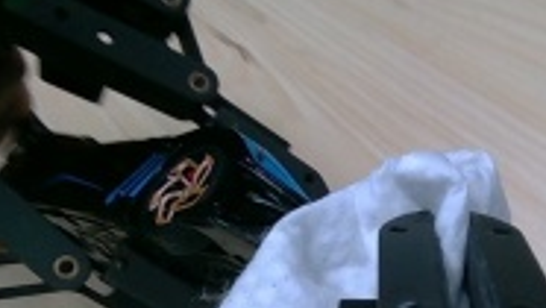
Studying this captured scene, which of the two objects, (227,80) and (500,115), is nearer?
(500,115)

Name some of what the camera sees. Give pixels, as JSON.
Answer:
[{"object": "white wipe", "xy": [327, 268]}]

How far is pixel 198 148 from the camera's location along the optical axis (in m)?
0.169

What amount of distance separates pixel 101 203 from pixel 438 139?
140 millimetres

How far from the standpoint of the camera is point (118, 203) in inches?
6.51

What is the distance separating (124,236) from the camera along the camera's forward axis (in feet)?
0.540

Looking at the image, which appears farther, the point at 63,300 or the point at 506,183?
the point at 63,300

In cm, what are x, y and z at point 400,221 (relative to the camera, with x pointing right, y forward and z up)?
(2.0, 9.7, -1.0)

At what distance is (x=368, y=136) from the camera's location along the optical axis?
0.269 metres

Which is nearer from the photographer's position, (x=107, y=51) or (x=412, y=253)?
(x=412, y=253)

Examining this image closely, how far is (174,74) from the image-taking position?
0.165 meters

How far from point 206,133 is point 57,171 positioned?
44 mm

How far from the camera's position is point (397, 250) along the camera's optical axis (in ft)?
0.286

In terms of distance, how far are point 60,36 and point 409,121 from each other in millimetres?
152

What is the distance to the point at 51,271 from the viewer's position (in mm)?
148

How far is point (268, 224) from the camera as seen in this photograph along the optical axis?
0.168m

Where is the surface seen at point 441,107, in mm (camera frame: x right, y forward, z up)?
(72, 268, 20)

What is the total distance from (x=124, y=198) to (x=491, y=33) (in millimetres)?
203
